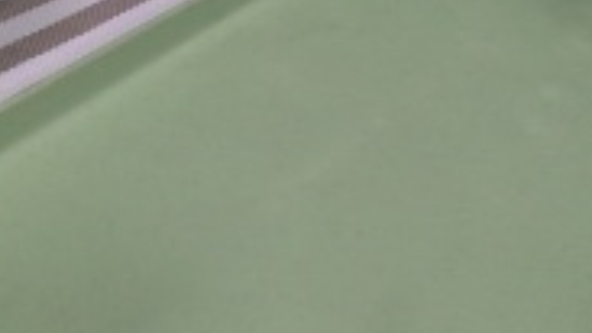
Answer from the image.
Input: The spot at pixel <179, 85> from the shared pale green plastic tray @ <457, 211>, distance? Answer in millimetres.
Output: Roughly 102 mm in a straight line.
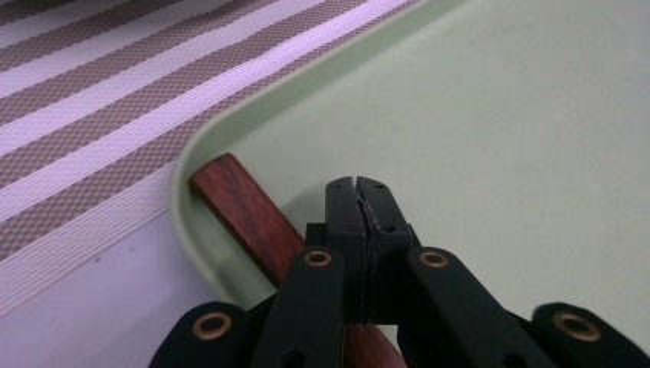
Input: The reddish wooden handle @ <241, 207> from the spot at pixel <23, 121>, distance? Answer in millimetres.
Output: Roughly 84 mm in a straight line.
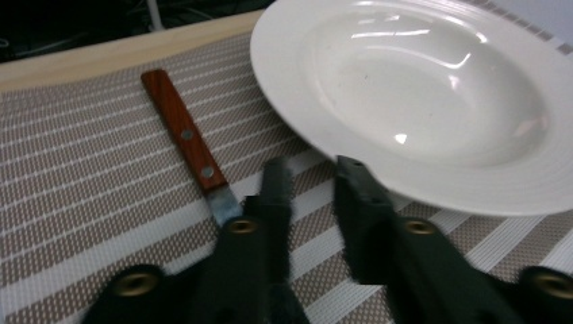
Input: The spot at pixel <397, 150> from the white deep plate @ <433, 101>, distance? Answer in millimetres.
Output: Roughly 56 mm in a straight line.
